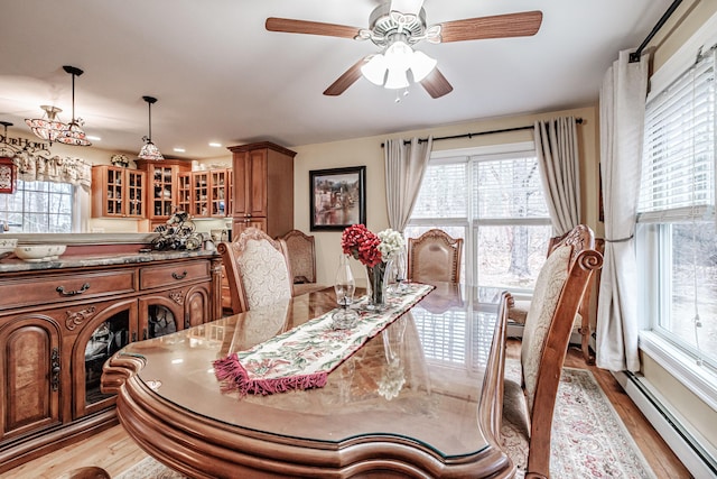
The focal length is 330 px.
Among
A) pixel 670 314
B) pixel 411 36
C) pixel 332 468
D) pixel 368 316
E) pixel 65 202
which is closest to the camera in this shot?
pixel 332 468

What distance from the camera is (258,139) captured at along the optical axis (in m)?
4.31

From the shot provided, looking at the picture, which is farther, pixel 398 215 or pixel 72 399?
pixel 398 215

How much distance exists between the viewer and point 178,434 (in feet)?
2.00

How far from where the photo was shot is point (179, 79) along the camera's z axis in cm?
261

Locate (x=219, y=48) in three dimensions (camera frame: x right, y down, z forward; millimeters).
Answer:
(-931, -1271, 2180)

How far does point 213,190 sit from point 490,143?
13.4 ft

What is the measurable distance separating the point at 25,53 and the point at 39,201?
2979mm

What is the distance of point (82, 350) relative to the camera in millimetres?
1758

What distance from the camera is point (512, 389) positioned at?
1.28 meters

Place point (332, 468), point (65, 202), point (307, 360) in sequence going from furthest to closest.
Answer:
point (65, 202) → point (307, 360) → point (332, 468)

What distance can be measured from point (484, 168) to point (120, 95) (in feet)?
12.1

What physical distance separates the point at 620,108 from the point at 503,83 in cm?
86

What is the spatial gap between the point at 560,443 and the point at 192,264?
2509 millimetres

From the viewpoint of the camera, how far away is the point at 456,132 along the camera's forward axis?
375cm

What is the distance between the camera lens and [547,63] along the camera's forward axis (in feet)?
7.82

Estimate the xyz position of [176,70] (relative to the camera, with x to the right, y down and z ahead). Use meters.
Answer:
(-1.37, -1.28, 2.46)

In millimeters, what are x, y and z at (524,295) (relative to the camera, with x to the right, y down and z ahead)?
(1792, 603, 3518)

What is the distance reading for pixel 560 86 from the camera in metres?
2.77

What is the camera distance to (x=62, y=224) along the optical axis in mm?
4574

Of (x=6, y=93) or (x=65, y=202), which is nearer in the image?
(x=6, y=93)

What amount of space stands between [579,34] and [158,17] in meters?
2.51

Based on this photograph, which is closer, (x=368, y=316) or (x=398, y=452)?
(x=398, y=452)
